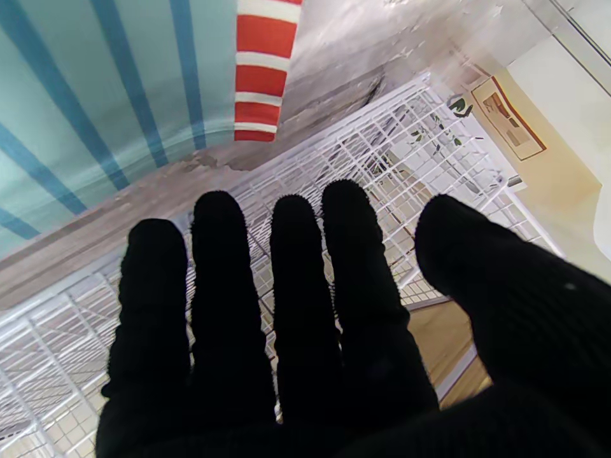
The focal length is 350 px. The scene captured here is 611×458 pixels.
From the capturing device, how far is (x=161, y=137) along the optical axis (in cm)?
14.0

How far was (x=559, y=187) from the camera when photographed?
58.7 centimetres

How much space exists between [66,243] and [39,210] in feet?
0.110

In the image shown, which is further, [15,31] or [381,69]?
[381,69]

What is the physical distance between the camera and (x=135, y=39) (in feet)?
0.320

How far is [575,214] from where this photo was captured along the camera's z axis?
1.889ft

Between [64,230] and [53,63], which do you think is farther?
[64,230]

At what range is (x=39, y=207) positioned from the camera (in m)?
0.130

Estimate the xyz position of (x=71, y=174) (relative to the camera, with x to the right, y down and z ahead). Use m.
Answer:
(-0.080, -0.019, 0.126)

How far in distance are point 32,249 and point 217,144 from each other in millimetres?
87

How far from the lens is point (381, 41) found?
19.2 cm

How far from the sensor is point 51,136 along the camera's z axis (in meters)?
0.107

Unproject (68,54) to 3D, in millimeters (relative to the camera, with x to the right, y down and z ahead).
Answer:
(-58, -43, 90)

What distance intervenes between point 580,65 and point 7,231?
827 millimetres

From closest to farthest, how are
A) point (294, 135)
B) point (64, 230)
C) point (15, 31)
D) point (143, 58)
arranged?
point (15, 31) < point (143, 58) < point (64, 230) < point (294, 135)

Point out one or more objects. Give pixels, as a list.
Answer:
- wire drawer (345, 158)

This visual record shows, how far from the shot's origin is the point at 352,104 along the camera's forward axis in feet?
0.779

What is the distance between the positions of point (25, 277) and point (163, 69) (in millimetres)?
119
